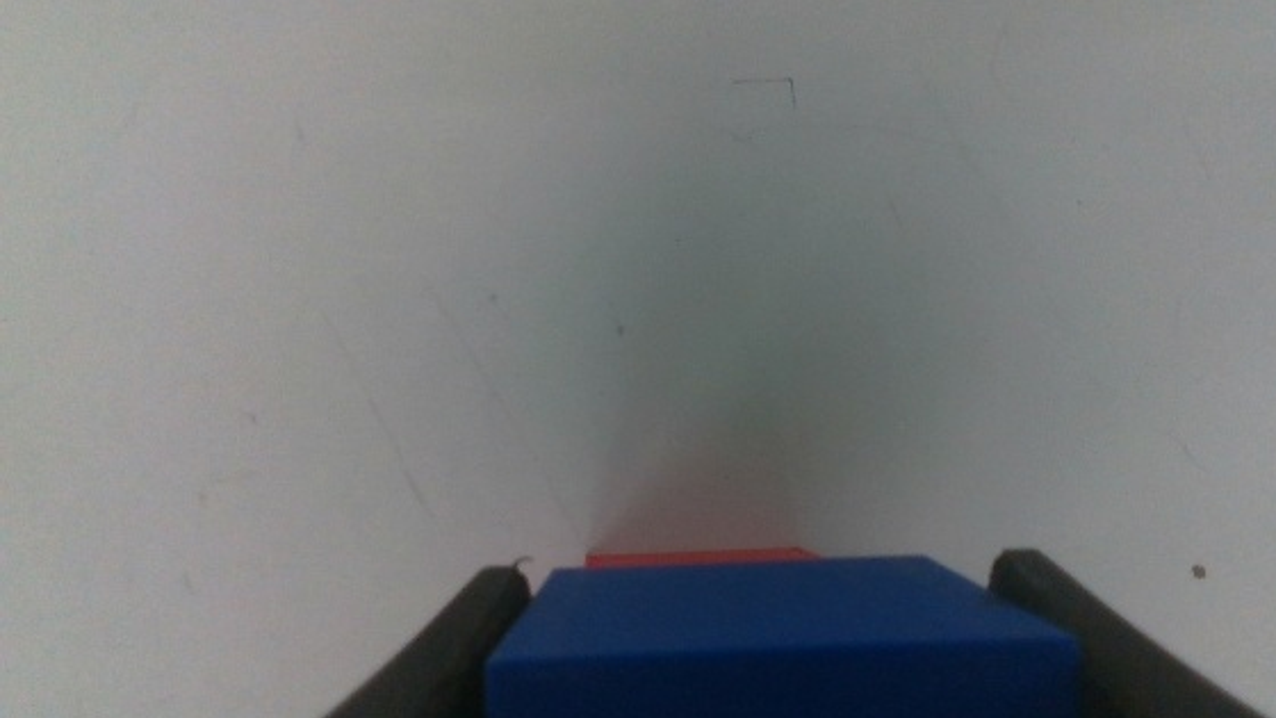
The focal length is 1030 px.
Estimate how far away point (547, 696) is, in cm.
9.4
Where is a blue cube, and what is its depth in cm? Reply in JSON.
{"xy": [832, 668], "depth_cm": 9.6}
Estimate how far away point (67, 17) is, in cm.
22.4
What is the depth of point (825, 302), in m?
0.24
